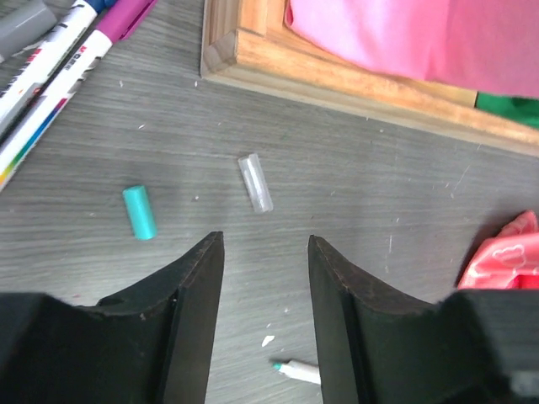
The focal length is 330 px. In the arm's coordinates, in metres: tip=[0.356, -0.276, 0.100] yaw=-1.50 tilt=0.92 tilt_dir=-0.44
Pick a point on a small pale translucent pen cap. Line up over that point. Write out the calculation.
Small pale translucent pen cap: at (249, 163)
Spot straight below the gripper: (199, 217)
Error right in the image ≈ 0.034 m
Error up in the image ≈ 0.036 m
Image right, in the arm's axes = (cos(yaw), sin(yaw)) = (cos(-1.50), sin(-1.50)) = (0.071, -0.997)
Image up, in the arm's axes = (-sin(yaw), cos(yaw)) = (0.997, 0.071)
Move = error right × image right + error up × image up = 0.034 × (0.071, -0.997) + 0.036 × (0.997, 0.071) = (0.038, -0.031) m
Goal = tip + move = (0.356, -0.276) + (0.038, -0.031) = (0.394, -0.307) m
Distance to move = √(0.038² + (-0.031)²) = 0.049 m
Lined up before the move (within 0.02 m)? 0.049 ≥ 0.02, so no
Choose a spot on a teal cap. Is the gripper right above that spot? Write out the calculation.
Teal cap: at (136, 197)
Spot straight below the gripper: (199, 217)
Error right in the image ≈ -0.041 m
Error up in the image ≈ 0.016 m
Image right, in the arm's axes = (cos(yaw), sin(yaw)) = (cos(-1.50), sin(-1.50)) = (0.071, -0.997)
Image up, in the arm's axes = (-sin(yaw), cos(yaw)) = (0.997, 0.071)
Move = error right × image right + error up × image up = -0.041 × (0.071, -0.997) + 0.016 × (0.997, 0.071) = (0.013, 0.042) m
Goal = tip + move = (0.356, -0.276) + (0.013, 0.042) = (0.369, -0.234) m
Distance to move = √(0.013² + 0.042²) = 0.044 m
Lined up (within 0.02 m)? 0.044 ≥ 0.02, so no
